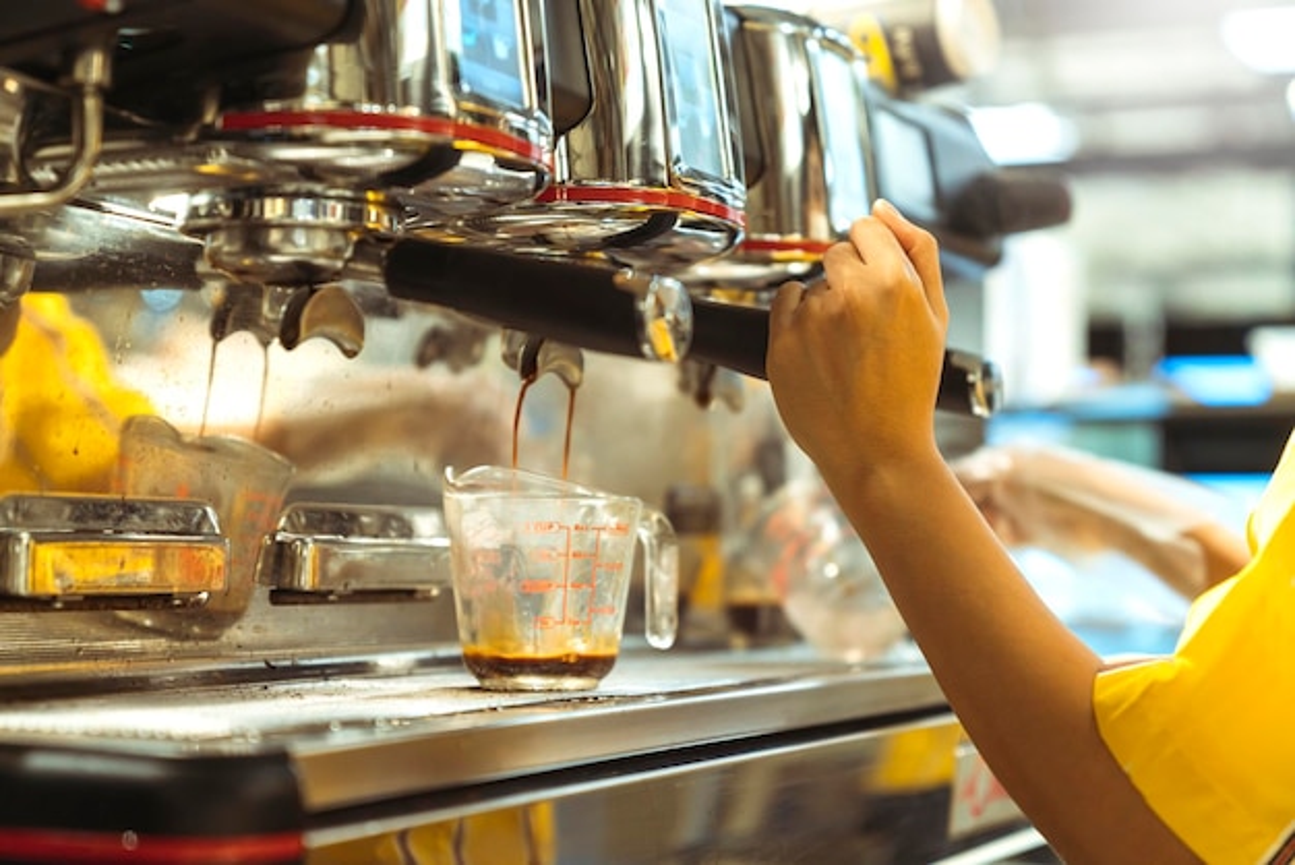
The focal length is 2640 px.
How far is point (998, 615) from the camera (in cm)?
115.2
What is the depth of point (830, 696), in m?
1.294
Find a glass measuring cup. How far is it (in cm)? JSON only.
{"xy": [551, 576], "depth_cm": 119.5}
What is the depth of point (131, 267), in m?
1.201
